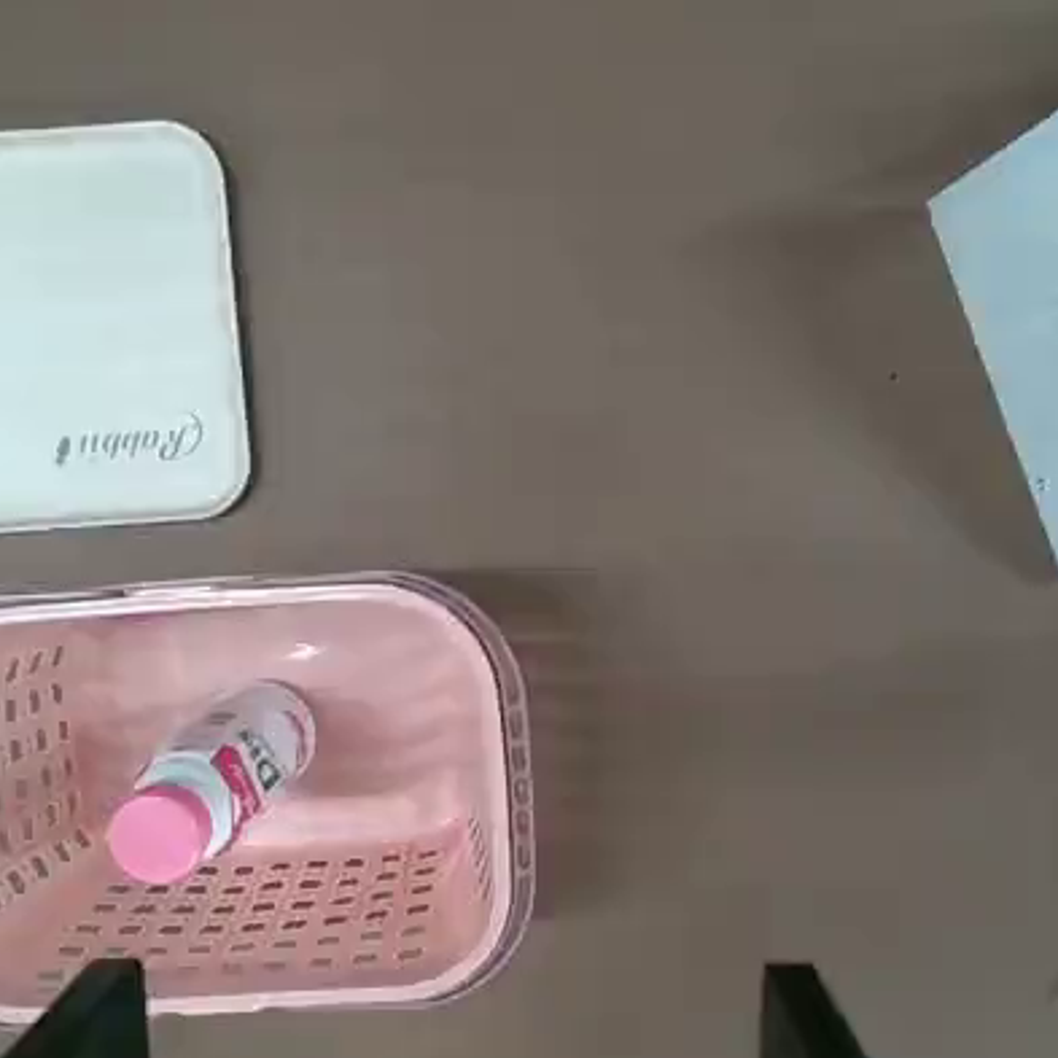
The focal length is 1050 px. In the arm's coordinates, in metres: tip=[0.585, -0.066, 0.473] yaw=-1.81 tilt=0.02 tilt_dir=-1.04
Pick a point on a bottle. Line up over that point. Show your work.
Bottle: at (246, 747)
Spot straight below the gripper: (498, 679)
Offset right in the picture ≈ -0.123 m
Offset up in the picture ≈ -0.040 m
Picture right, in the arm's axes = (cos(yaw), sin(yaw)) = (cos(-1.81), sin(-1.81)) = (-0.237, -0.972)
Picture up, in the arm's axes = (-sin(yaw), cos(yaw)) = (0.972, -0.237)
Move = offset right × picture right + offset up × picture up = -0.123 × (-0.237, -0.972) + (-0.040) × (0.972, -0.237) = (-0.010, 0.129) m
Goal = tip + move = (0.585, -0.066) + (-0.010, 0.129) = (0.575, 0.063) m
Distance to move = √((-0.010)² + 0.129²) = 0.129 m
Already lined up (within 0.02 m)? 0.129 ≥ 0.02, so no
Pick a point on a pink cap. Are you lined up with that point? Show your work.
Pink cap: at (162, 827)
Spot straight below the gripper: (498, 679)
Offset right in the picture ≈ -0.139 m
Offset up in the picture ≈ -0.059 m
Picture right, in the arm's axes = (cos(yaw), sin(yaw)) = (cos(-1.81), sin(-1.81)) = (-0.237, -0.972)
Picture up, in the arm's axes = (-sin(yaw), cos(yaw)) = (0.972, -0.237)
Move = offset right × picture right + offset up × picture up = -0.139 × (-0.237, -0.972) + (-0.059) × (0.972, -0.237) = (-0.024, 0.149) m
Goal = tip + move = (0.585, -0.066) + (-0.024, 0.149) = (0.561, 0.083) m
Distance to move = √((-0.024)² + 0.149²) = 0.151 m
Lined up (within 0.02 m)? 0.151 ≥ 0.02, so no
